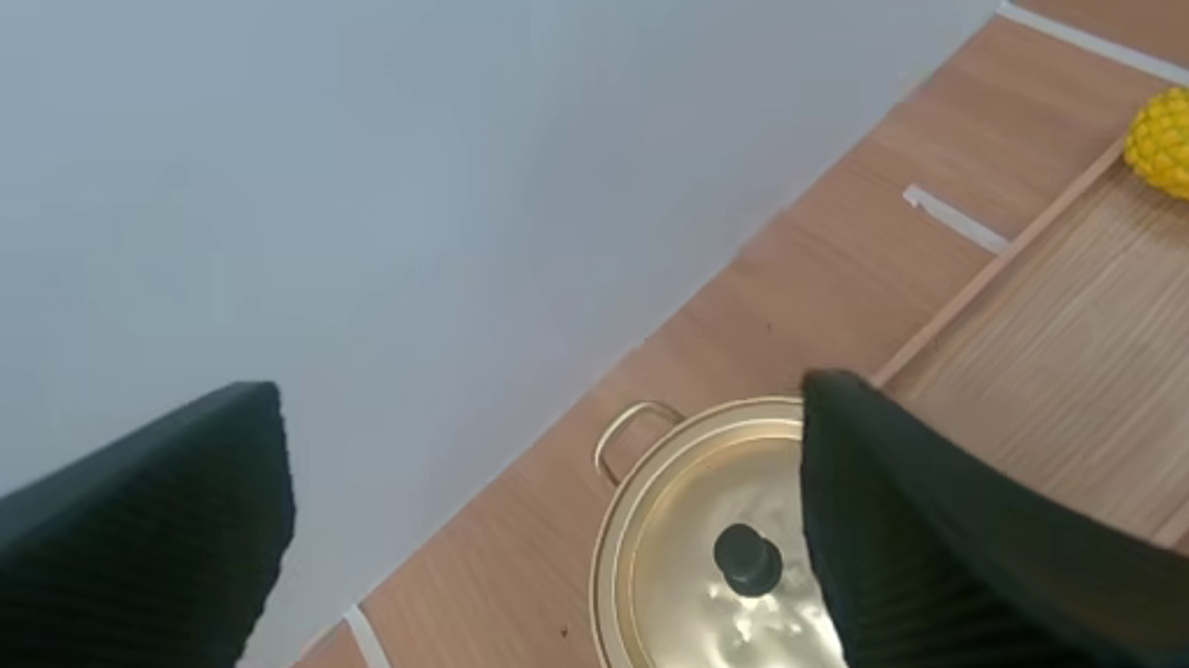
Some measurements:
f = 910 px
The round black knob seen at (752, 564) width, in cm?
Close to 3.4 centimeters.
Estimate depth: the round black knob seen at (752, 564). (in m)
The round black knob seen at (752, 564) sits about 0.395 meters away.
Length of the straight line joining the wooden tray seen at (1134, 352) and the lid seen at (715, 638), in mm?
Estimated: 262 millimeters.
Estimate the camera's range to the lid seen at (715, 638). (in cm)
The camera is 40.8 centimeters from the lid seen at (715, 638).
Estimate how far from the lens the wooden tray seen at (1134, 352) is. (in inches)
I'd say 18.6 inches.
